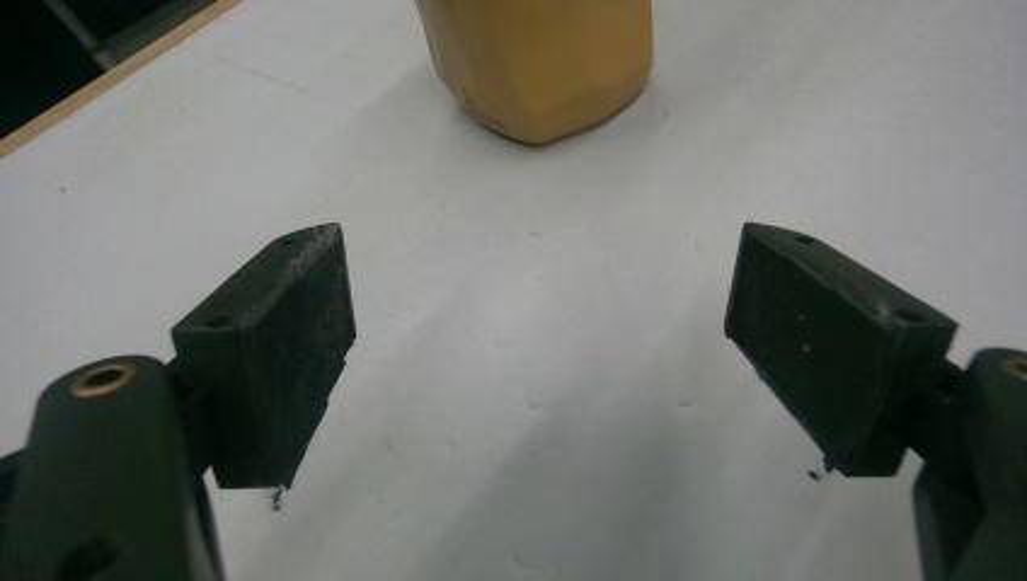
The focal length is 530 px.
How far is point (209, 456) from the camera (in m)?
0.073
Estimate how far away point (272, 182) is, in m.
0.219
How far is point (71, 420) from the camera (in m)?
0.061
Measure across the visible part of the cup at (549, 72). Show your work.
Real size ~ 7.6 cm
Edges: (437, 72), (647, 72)
Size in the image = 647 - 437 = 210 px
